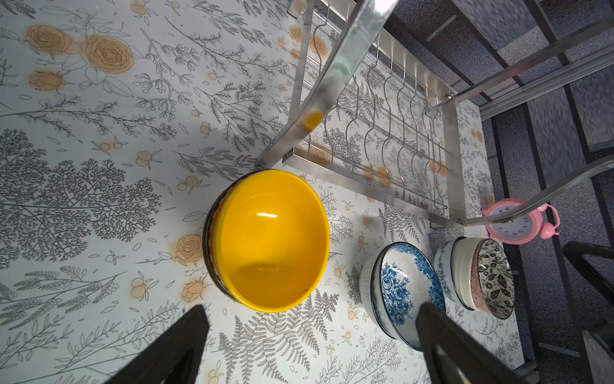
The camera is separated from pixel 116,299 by 18.8 centimetres.
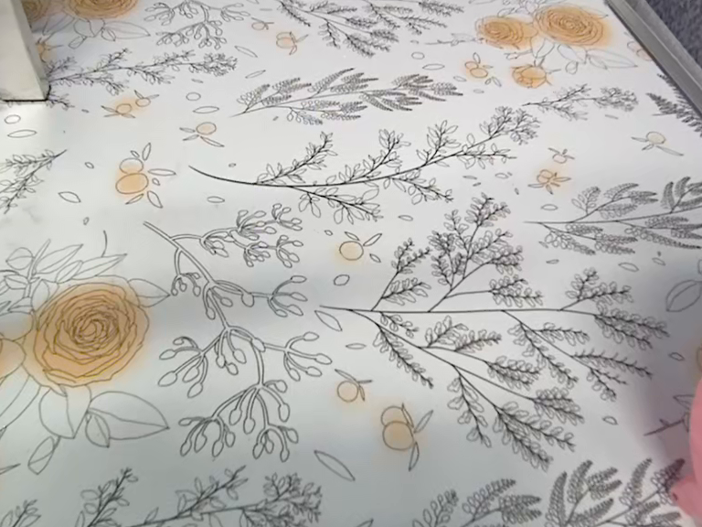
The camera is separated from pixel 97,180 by 24.5 centimetres.
